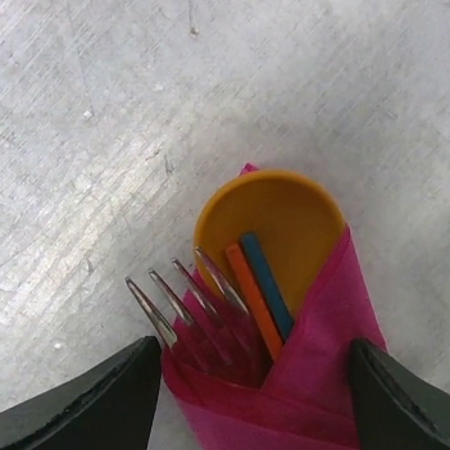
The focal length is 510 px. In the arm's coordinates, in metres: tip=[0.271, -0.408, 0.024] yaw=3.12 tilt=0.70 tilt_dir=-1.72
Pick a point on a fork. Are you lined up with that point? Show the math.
Fork: at (212, 336)
Going straight down, the gripper lands at: (256, 348)
Offset right in the picture ≈ -0.013 m
Offset up in the picture ≈ 0.005 m
Picture right, in the arm's axes = (cos(yaw), sin(yaw)) = (cos(3.12), sin(3.12)) = (-1.000, 0.022)
Picture up, in the arm's axes = (-sin(yaw), cos(yaw)) = (-0.022, -1.000)
Move = offset right × picture right + offset up × picture up = -0.013 × (-1.000, 0.022) + 0.005 × (-0.022, -1.000) = (0.013, -0.005) m
Goal = tip + move = (0.271, -0.408) + (0.013, -0.005) = (0.284, -0.413) m
Distance to move = √(0.013² + (-0.005)²) = 0.014 m
Lined up (within 0.02 m)? 0.014 < 0.02, so yes
